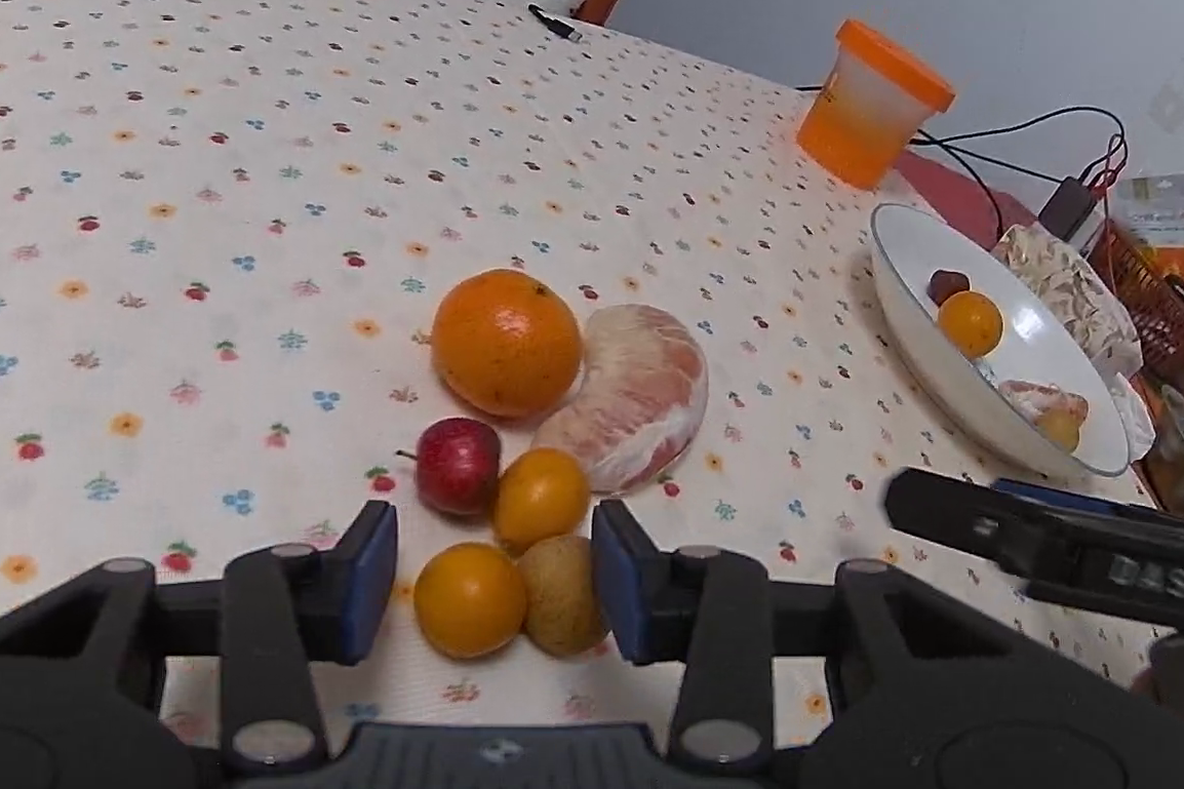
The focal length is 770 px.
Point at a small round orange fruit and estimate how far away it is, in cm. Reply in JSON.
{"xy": [503, 334], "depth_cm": 20.4}
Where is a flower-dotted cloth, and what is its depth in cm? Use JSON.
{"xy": [109, 270], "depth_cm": 20.3}
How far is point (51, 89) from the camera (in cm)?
25.5
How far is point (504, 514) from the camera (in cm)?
18.1
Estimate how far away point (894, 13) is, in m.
1.07
